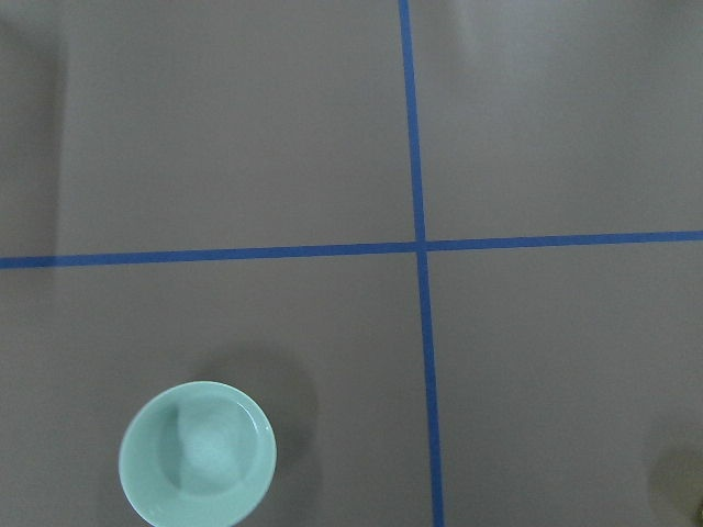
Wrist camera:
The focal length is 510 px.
The z-distance from the camera to pixel (219, 215) is 47.1 cm.
Comparing how far pixel (618, 70) and pixel (144, 475) are from the camera, the farther is pixel (618, 70).
The z-distance from the camera to pixel (181, 54) is 48.7 cm.
Measured from the camera, pixel (598, 429) is 48.5 cm away.
